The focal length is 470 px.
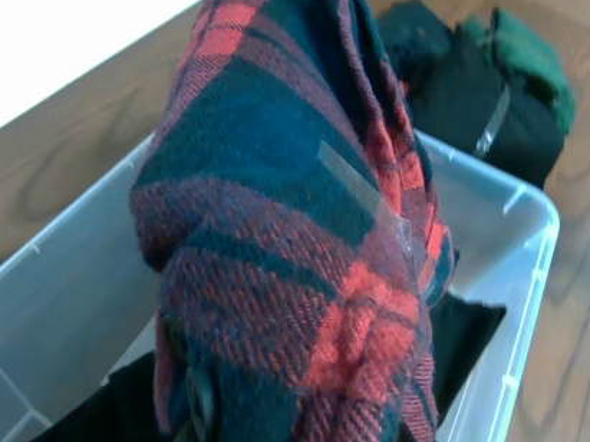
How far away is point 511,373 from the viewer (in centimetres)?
25.9

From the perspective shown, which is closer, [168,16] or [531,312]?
[531,312]

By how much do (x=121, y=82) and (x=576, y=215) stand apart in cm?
55.4

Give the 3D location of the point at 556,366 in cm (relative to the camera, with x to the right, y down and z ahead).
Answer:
(23.3, 13.0, 42.1)

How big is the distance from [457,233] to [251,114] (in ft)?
1.07

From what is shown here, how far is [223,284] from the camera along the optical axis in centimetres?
7.0

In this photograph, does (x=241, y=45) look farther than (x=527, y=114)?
No

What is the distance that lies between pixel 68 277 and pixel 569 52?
0.80 meters

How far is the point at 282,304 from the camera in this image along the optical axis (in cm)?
6.9

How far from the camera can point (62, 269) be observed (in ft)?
0.94

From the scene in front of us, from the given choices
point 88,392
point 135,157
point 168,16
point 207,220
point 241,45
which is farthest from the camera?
point 168,16

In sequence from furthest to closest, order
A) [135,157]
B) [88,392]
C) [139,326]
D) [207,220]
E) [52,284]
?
[139,326], [88,392], [135,157], [52,284], [207,220]

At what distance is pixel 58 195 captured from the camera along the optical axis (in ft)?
1.47

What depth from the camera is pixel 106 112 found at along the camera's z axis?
1.720ft

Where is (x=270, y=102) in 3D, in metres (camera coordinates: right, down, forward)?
(-0.005, -0.025, 0.097)

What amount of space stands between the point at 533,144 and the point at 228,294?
1.709 feet

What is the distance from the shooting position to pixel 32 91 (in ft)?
1.63

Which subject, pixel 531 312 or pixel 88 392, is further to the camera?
pixel 88 392

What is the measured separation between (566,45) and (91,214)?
78.9 cm

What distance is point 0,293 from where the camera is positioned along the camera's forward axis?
0.25 m

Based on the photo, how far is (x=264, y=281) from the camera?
7.0cm

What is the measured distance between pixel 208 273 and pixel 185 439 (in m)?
0.02

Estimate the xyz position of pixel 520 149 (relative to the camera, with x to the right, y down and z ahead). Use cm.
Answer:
(23.9, -7.6, 50.2)
